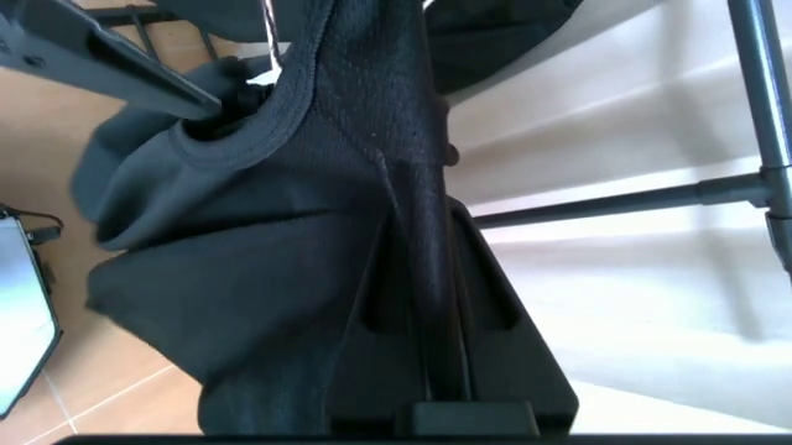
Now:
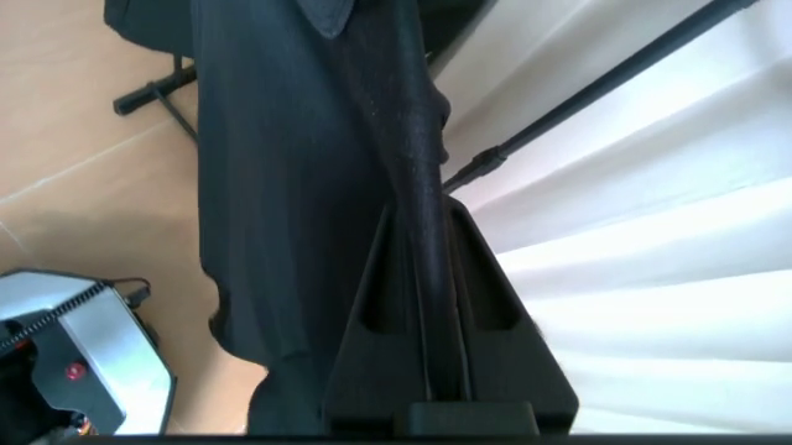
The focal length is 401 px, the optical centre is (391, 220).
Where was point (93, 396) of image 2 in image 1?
out of view
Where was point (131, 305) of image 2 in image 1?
[33, 242]
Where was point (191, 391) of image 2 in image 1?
[71, 346]
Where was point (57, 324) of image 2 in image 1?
out of view
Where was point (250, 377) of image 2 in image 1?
[143, 345]
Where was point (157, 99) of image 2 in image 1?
[134, 25]
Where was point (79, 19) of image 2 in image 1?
out of view
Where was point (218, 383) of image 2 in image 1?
[106, 343]
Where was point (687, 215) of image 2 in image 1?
[602, 324]
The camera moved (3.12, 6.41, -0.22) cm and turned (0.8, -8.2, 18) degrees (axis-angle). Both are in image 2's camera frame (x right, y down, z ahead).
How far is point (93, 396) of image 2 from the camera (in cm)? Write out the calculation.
Match in image 1: out of view, so can't triangulate
Depth by eye ≈ 74.9 cm
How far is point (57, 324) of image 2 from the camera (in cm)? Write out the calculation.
Match in image 1: out of view, so can't triangulate
Depth by eye ≈ 75.2 cm
